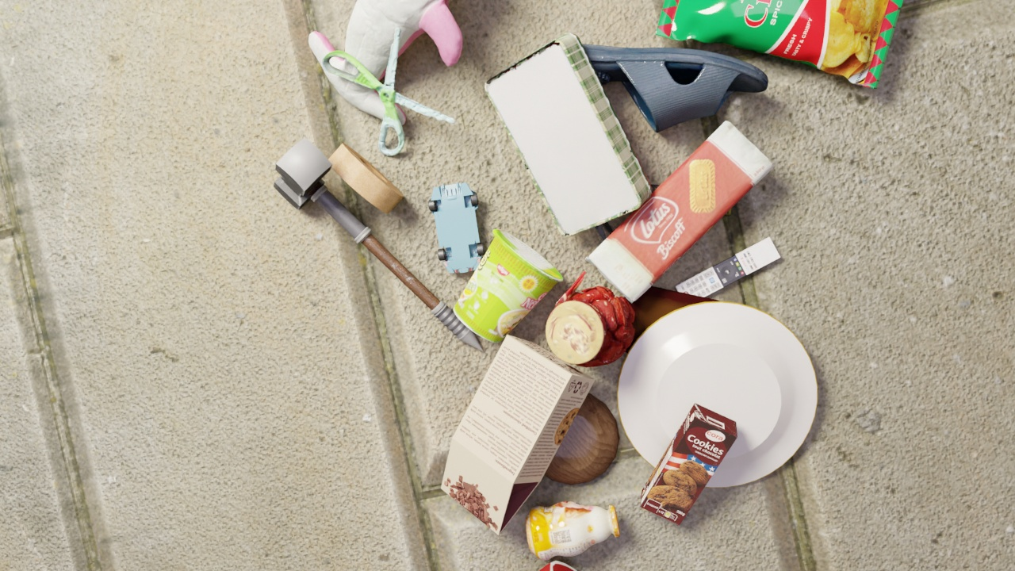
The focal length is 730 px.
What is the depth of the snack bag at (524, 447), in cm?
84.8
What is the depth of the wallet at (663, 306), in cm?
86.6
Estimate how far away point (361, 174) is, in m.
0.848
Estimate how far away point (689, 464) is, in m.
0.827
